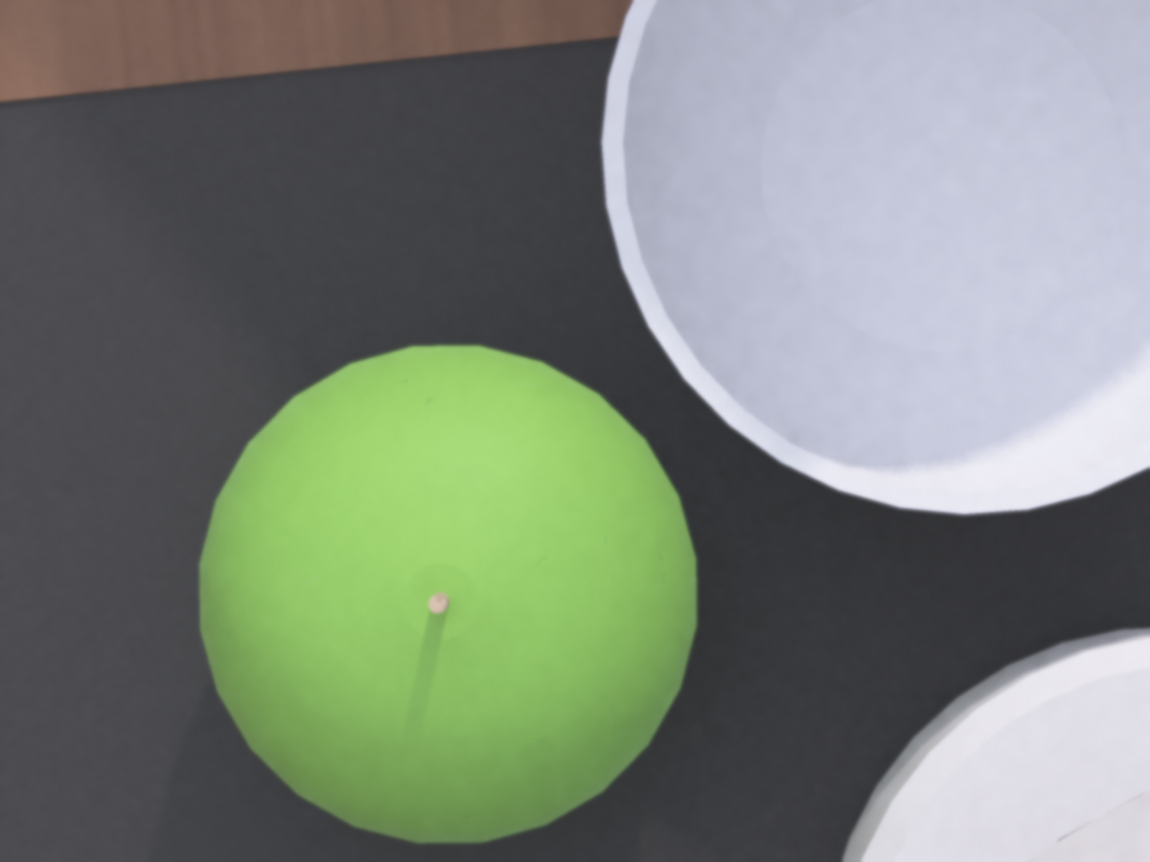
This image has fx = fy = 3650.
how far away is the spot at 200,387 from the camera in this shot
Answer:
I'd say 0.580 meters.
what is distance of the spot at 1134,567 to the camera
Answer:
I'd say 0.580 meters.
Please give distance of the spot at 128,2 from the spot at 1134,567.
Answer:
Somewhere around 0.183 meters.
How far does the spot at 799,97 lie from the point of view of this shot?
Answer:
I'd say 0.575 meters.
